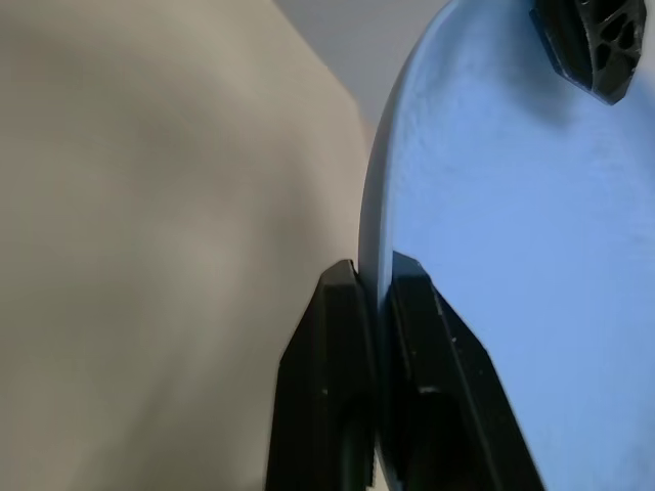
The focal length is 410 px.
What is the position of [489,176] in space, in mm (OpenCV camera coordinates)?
(53, -22, 128)

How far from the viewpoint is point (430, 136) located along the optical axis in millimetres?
113

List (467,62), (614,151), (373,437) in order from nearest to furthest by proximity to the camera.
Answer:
1. (373,437)
2. (467,62)
3. (614,151)

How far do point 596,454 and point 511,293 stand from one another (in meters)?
0.063

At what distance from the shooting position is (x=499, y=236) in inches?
5.04

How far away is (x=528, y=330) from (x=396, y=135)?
0.088m

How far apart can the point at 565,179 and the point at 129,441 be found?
0.711 feet

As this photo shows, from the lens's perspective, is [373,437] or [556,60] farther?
[556,60]

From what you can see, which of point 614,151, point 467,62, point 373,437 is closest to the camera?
point 373,437

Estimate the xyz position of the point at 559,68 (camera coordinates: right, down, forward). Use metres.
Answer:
(0.086, -0.065, 0.145)

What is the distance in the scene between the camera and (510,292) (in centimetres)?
12.8

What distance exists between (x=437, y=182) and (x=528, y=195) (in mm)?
46

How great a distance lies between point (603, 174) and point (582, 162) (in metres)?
0.014

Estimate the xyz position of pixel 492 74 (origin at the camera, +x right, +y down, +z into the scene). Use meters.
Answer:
(0.054, -0.055, 0.128)

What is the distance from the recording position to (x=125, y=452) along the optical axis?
0.181 metres

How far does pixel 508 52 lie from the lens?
0.425 feet

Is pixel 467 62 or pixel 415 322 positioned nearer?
pixel 415 322

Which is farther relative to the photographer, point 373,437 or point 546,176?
point 546,176

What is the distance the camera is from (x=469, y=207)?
4.79 inches

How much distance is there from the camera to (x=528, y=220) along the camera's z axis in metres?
0.137

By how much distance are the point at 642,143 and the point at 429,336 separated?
0.176 m

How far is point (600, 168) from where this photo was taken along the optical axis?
0.532 ft

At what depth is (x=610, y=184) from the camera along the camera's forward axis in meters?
0.165
